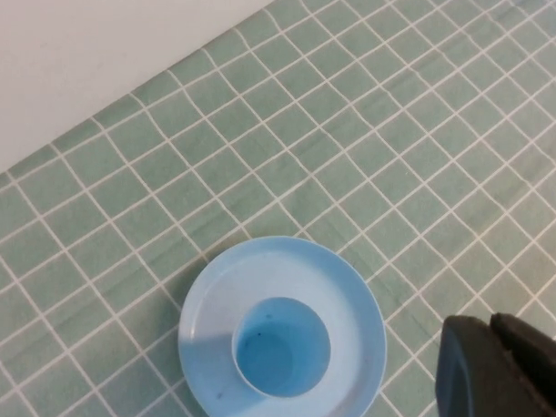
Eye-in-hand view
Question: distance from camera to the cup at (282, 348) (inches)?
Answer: 19.0 in

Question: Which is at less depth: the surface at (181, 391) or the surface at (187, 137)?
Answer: the surface at (181, 391)

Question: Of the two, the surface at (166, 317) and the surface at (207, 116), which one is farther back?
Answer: the surface at (207, 116)

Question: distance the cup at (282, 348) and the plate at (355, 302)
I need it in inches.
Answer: 3.2 in

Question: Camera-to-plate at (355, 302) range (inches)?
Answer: 20.1 in

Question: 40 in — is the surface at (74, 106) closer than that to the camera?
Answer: yes

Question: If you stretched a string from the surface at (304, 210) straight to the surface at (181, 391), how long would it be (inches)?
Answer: 8.0 in

